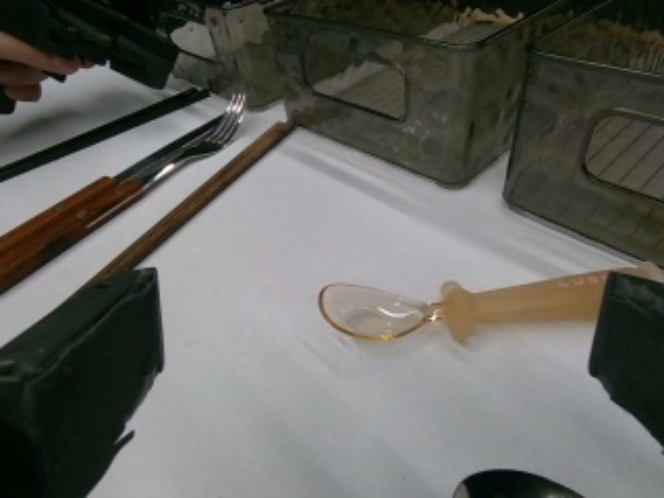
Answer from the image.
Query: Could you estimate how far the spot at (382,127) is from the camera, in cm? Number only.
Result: 25.6
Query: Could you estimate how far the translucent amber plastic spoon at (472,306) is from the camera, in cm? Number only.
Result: 17.6
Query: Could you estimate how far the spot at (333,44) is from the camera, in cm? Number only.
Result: 24.9
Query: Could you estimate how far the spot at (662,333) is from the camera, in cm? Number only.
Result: 7.1
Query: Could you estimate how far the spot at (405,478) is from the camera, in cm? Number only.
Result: 14.0
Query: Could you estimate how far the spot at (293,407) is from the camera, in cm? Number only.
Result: 16.2
